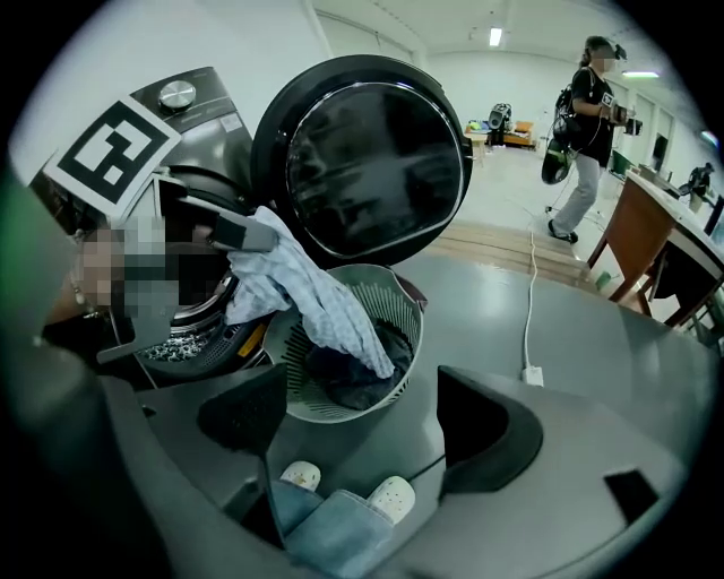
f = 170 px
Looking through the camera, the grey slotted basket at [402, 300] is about 39.7 cm away.
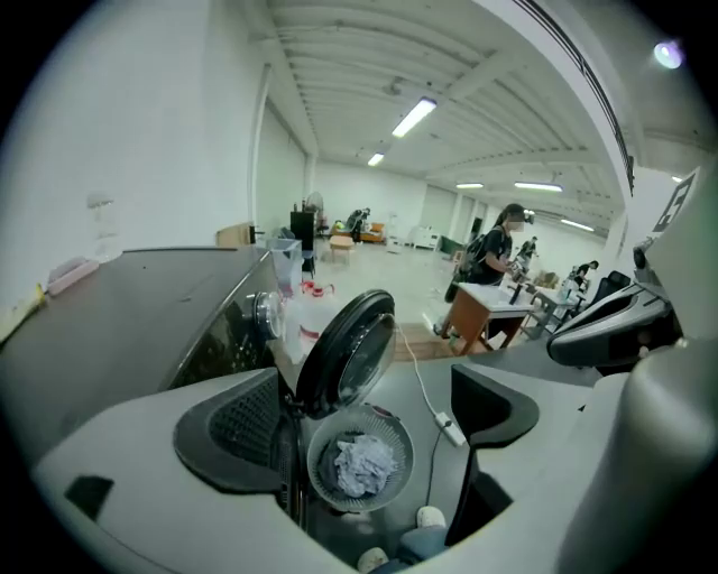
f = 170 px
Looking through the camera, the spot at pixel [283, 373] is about 29.0 cm away.
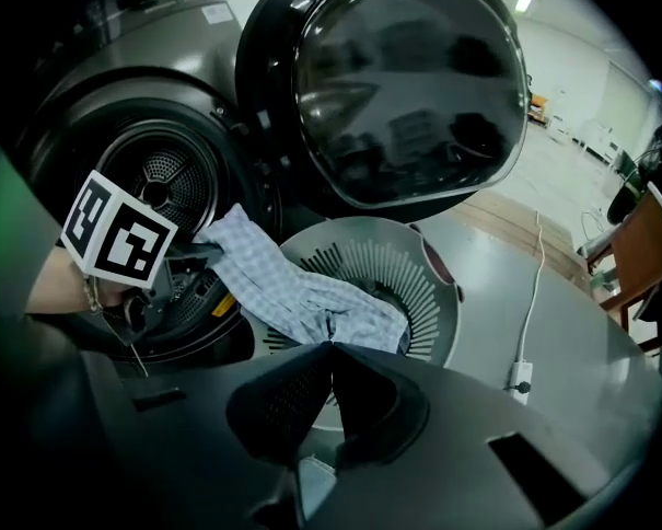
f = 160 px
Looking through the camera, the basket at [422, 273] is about 27.9 cm away.
